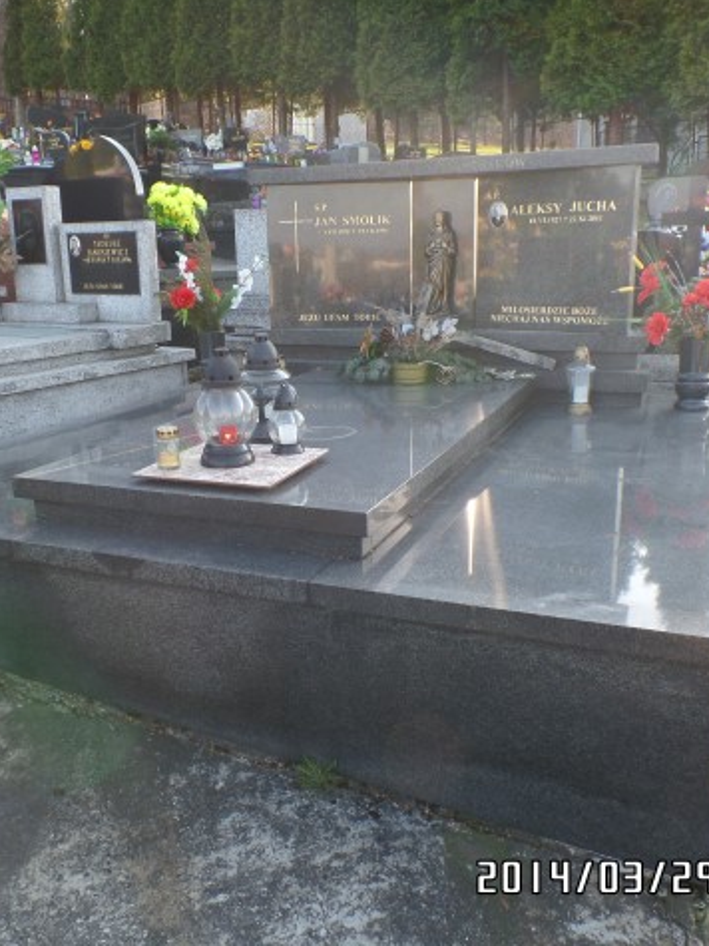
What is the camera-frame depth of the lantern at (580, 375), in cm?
344.6
